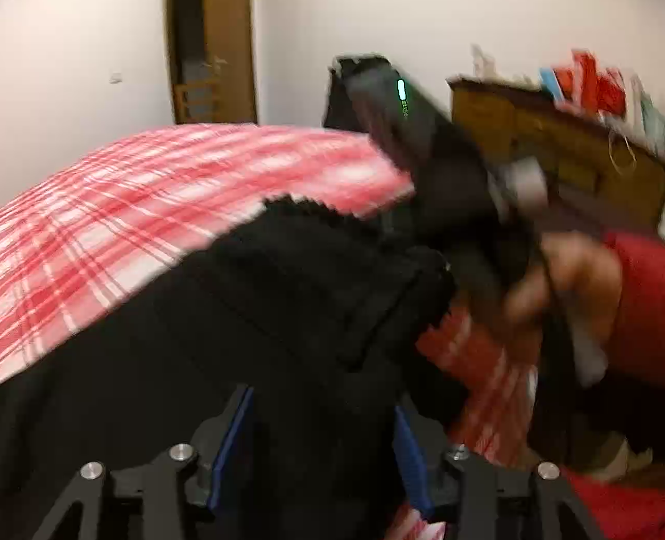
> Where along the depth axis is the spot at pixel [112, 369], counting from the camera, in millimeters? Write numbers in words.
one hundred thirty-six millimetres
> Please report the distance between the lens and the spot at pixel [281, 367]. I need it in millimeters. Write numbers in words.
one hundred twenty-nine millimetres
> What margin of depth does the spot at pixel [521, 97] have over the spot at pixel [278, 411], in millimeters? Write numbers in words.
nine hundred seventy-one millimetres
> Measure the straight-line distance from the spot at pixel [112, 369] to the spot at pixel [278, 411]. I need it in millimeters. Write numbers in words.
one hundred one millimetres
> I need to know: is the spot at pixel [355, 471] over 300 millimetres from the camera? (yes/no)
no
> Say the depth of the spot at pixel [411, 100]. I need it in millimeters. Write numbers in words.
one hundred eight millimetres
